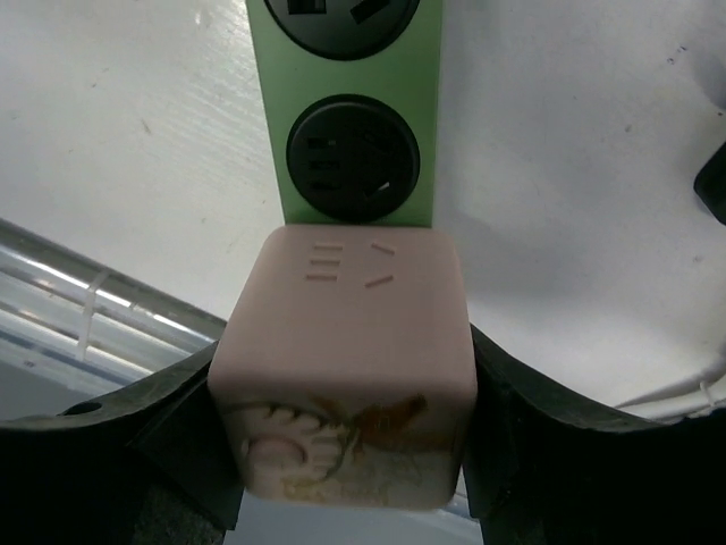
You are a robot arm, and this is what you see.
what is the distance from camera to the spot at [309, 204] minus the distance to the spot at [115, 408]
[A] 11.0 cm
[B] 2.4 cm
[C] 23.2 cm
[D] 5.2 cm
D

Compute the depth of the spot at [416, 443] in camera coordinates.
[A] 9.5 cm
[B] 4.5 cm
A

Estimate the distance that separates the spot at [252, 466] and the spot at [182, 411].
[A] 5.3 cm
[B] 1.5 cm
[C] 2.8 cm
C

What's the distance from my viewpoint to the spot at [252, 466]?
[A] 3.7 cm
[B] 10.2 cm
[C] 6.2 cm
B

